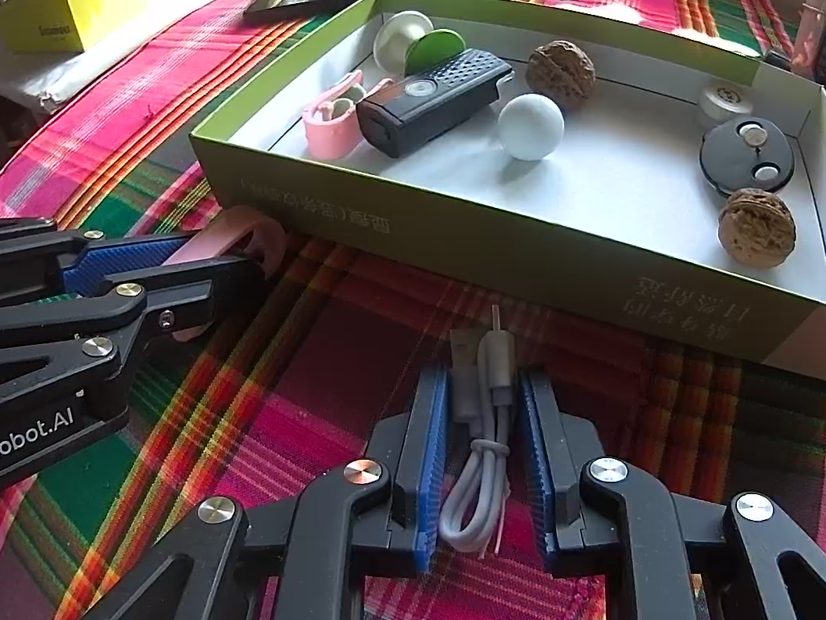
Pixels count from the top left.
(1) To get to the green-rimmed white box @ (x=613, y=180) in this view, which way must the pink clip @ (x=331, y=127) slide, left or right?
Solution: right
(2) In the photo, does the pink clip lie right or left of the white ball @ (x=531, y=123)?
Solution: left
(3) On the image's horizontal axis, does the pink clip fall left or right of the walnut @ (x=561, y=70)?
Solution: left
